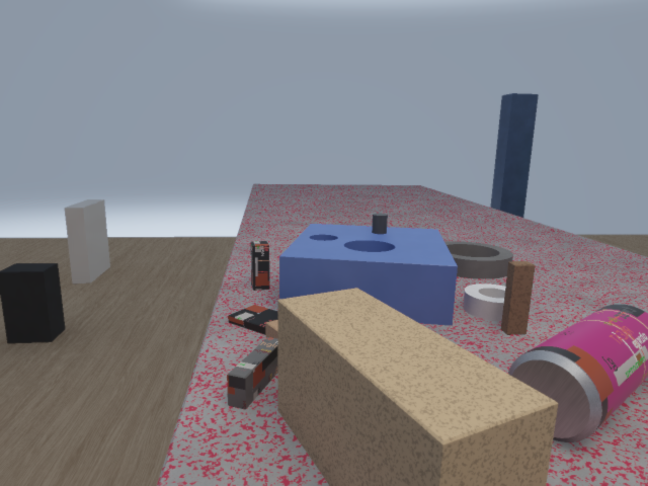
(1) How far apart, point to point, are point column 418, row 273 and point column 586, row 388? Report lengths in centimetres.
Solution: 19.1 cm
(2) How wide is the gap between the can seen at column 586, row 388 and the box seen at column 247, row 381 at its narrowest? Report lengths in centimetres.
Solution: 15.4 cm
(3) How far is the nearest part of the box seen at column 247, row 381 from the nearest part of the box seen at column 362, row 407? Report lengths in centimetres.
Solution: 2.0 cm
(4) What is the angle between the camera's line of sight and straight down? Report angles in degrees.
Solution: 77°
